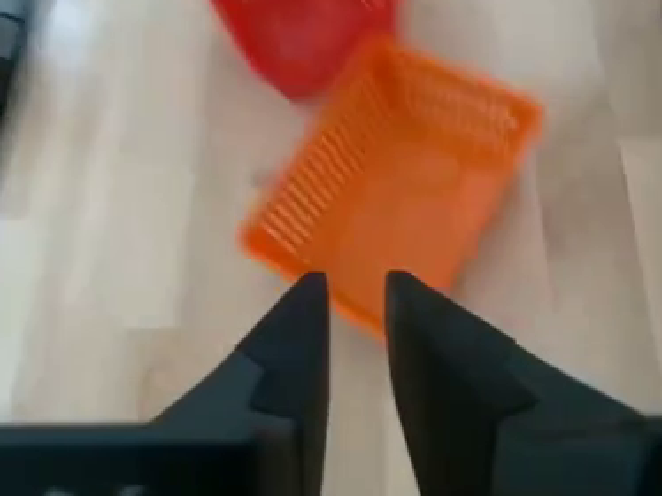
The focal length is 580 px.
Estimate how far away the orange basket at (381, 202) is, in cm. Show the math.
Real span ≈ 11.9 cm
Opposite edges: (315, 128), (478, 234)
Span in the image = √((478 − 315)² + (234 − 128)²) = 194 px
Depth = focal length × real span / span in the image = 580 × 11.9 / 194 = 35.6 cm
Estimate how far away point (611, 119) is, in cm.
35.2
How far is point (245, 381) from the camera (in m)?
0.065
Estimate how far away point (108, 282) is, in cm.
41.5
